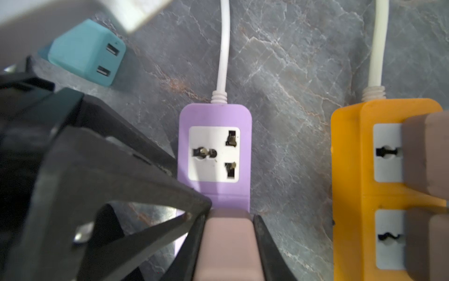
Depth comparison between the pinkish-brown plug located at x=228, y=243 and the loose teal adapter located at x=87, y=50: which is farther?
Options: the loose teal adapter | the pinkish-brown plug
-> the loose teal adapter
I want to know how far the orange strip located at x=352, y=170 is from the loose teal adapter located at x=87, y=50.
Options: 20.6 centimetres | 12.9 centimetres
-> 20.6 centimetres
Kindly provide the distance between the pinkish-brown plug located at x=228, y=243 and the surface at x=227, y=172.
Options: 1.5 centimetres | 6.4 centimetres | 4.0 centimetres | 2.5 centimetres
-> 4.0 centimetres
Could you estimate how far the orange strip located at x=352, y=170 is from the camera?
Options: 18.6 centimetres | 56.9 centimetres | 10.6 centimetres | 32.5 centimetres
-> 10.6 centimetres
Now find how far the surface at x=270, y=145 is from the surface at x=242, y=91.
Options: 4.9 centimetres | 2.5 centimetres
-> 4.9 centimetres
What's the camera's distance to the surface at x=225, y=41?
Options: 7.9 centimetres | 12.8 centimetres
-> 12.8 centimetres
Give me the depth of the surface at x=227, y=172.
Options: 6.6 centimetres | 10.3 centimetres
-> 10.3 centimetres
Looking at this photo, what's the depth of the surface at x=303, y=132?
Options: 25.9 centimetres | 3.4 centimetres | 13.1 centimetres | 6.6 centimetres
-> 13.1 centimetres
